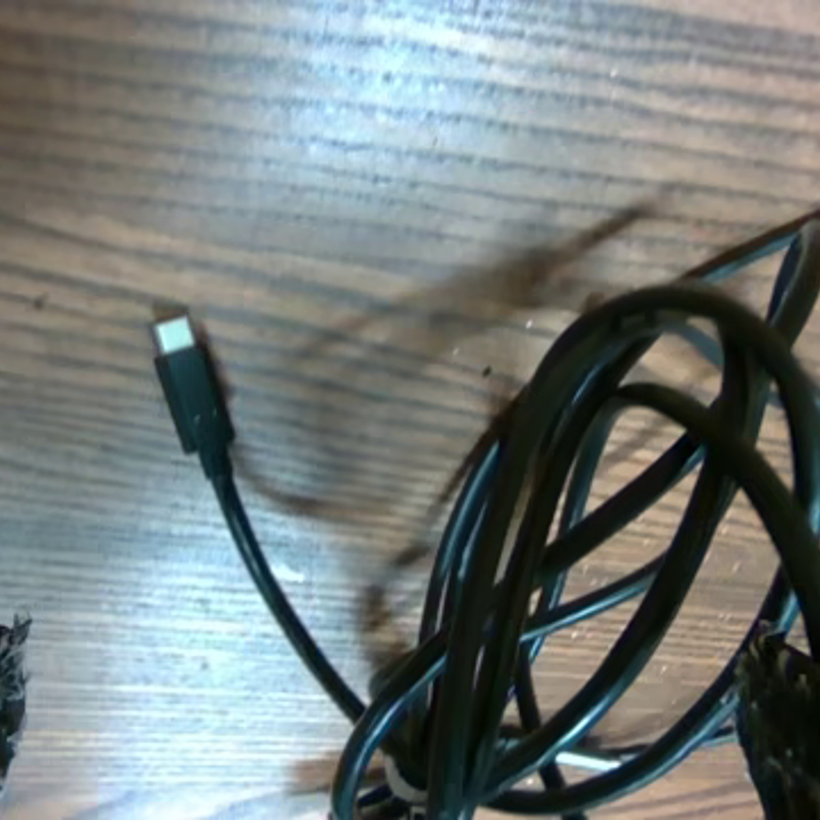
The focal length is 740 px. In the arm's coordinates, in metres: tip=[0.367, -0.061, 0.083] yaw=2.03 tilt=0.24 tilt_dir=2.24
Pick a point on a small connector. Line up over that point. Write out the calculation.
Small connector: pixel (185, 361)
Spot straight below the gripper: (299, 403)
Offset right in the picture ≈ -0.025 m
Offset up in the picture ≈ 0.013 m
Picture right, in the arm's axes = (cos(yaw), sin(yaw)) = (cos(2.03), sin(2.03)) = (-0.443, 0.896)
Picture up, in the arm's axes = (-sin(yaw), cos(yaw)) = (-0.896, -0.443)
Move = offset right * picture right + offset up * picture up = -0.025 * (-0.443, 0.896) + 0.013 * (-0.896, -0.443) = (-0.001, -0.028) m
Target = tip + move = (0.367, -0.061) + (-0.001, -0.028) = (0.366, -0.089) m
Distance to move = sqrt((-0.001)^2 + (-0.028)^2) = 0.028 m
Already lined up (within 0.02 m)? 0.028 >= 0.02, so no
